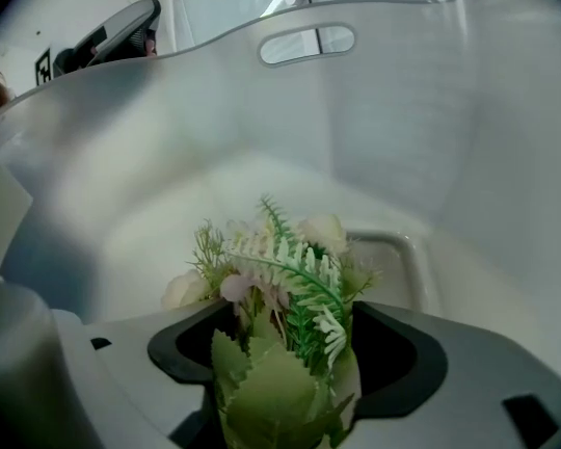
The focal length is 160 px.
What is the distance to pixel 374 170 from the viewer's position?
22.8cm

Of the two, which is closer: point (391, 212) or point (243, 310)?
point (243, 310)

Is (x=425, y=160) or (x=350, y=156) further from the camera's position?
(x=350, y=156)

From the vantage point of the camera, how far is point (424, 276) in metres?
0.144

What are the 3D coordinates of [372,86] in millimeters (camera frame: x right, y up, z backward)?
(120, 186, -149)

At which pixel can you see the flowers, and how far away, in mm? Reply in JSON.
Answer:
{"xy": [282, 280], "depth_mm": 97}

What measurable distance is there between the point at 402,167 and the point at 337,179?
138mm

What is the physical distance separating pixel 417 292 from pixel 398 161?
7.06 inches

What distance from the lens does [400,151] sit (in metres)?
0.172

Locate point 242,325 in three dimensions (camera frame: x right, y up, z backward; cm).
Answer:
(-2.6, -6.7, -9.3)

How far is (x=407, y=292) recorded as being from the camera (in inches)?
5.75

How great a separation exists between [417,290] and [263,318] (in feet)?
0.591

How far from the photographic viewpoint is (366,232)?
0.662 ft

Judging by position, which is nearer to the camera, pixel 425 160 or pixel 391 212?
pixel 425 160

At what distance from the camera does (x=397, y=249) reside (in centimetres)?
18.0

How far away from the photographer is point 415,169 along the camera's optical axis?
0.549ft

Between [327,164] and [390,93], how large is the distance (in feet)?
0.610

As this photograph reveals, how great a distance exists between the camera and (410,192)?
0.619 feet
